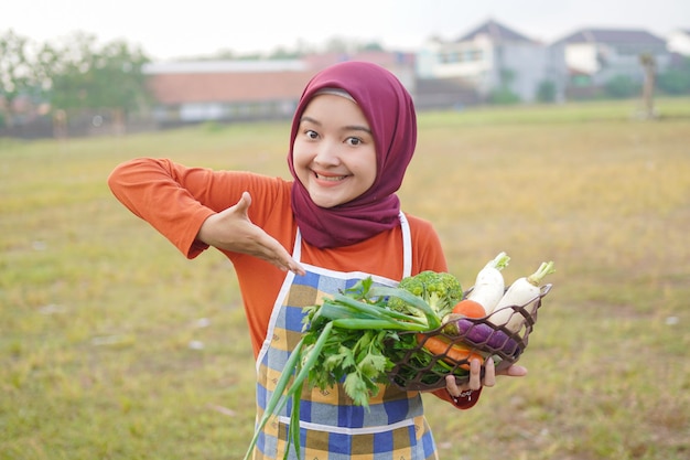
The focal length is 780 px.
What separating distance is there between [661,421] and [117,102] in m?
52.5

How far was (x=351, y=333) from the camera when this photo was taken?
1769mm

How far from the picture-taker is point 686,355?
5105mm

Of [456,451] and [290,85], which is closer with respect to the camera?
[456,451]

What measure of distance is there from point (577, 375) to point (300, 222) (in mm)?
3294

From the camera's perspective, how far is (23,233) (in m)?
10.6

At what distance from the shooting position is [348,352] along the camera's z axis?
5.61ft

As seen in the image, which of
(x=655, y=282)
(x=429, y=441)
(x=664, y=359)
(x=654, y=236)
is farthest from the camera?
(x=654, y=236)

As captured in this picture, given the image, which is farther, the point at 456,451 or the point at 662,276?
the point at 662,276

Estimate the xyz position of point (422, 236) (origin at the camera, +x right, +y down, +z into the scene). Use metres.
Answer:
(0.22, 0.02, 2.21)

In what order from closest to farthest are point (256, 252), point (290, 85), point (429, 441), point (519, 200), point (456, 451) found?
point (256, 252), point (429, 441), point (456, 451), point (519, 200), point (290, 85)

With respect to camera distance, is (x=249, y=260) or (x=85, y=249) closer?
(x=249, y=260)

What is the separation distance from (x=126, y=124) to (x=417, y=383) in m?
53.3

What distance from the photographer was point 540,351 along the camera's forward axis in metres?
5.35

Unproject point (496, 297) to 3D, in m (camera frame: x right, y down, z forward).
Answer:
(0.38, 0.17, 1.95)

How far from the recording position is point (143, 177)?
204cm

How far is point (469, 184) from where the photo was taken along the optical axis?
13953 millimetres

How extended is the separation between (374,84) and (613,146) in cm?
1933

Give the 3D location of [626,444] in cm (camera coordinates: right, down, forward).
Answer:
(142, 108, 393)

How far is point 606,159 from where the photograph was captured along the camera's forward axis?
16891 mm

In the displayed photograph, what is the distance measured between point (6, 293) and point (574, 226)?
637 centimetres

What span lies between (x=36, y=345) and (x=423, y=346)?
4601mm

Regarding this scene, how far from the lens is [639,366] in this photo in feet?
16.1
